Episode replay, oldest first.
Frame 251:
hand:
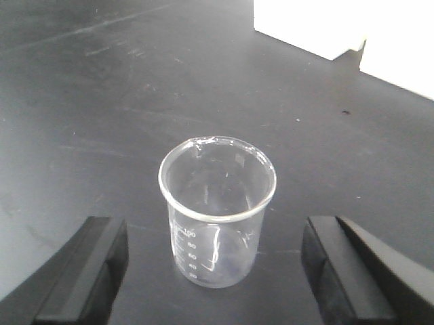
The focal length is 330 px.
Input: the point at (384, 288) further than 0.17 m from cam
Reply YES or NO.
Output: NO
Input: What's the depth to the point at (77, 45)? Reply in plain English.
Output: About 0.441 m.
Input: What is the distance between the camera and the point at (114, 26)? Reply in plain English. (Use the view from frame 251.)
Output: It's about 0.493 m away.
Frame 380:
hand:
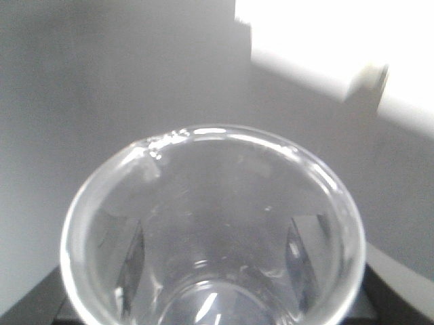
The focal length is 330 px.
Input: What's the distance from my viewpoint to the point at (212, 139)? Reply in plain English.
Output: Approximately 0.105 m.
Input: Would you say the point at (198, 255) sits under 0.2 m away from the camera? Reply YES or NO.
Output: YES
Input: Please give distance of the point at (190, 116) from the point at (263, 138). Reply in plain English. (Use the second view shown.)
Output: Looks like 0.245 m.
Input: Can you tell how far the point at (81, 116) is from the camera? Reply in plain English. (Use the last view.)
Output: That's 0.382 m.
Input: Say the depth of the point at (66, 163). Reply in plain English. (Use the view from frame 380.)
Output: 0.343 m or so.
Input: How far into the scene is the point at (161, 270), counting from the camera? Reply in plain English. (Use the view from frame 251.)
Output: Roughly 0.212 m.
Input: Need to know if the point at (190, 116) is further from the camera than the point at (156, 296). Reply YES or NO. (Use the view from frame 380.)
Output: YES
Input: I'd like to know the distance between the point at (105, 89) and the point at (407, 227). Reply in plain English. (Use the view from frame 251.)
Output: I get 0.312 m.
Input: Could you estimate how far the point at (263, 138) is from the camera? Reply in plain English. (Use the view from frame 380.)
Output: 0.105 m.
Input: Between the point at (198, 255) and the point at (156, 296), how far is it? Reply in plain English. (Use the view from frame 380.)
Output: Around 0.019 m.
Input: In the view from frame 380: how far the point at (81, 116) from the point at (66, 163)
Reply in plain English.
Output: Around 0.065 m, point to point.
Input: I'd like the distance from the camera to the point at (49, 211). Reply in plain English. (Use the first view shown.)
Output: 0.242 m from the camera.
